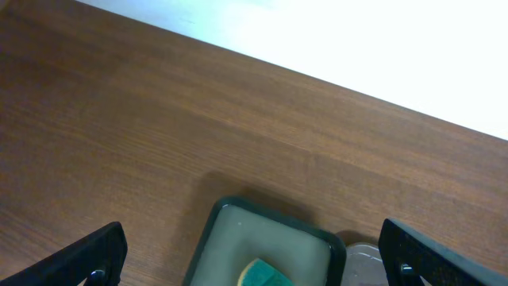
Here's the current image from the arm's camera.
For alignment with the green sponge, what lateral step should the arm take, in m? 0.007 meters right, more or less.
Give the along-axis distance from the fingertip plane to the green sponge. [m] 0.151 meters from the fingertips.
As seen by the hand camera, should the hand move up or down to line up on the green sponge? Down, in the image.
